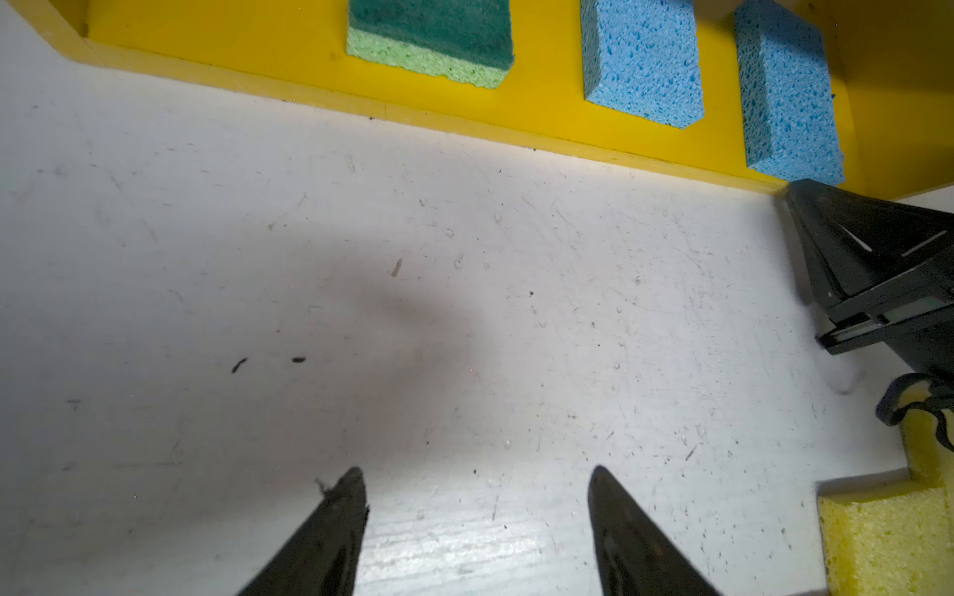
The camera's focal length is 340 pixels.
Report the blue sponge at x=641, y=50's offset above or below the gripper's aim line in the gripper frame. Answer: 11.6 cm up
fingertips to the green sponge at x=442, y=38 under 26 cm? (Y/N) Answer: Y
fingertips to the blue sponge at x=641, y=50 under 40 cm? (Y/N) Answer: Y
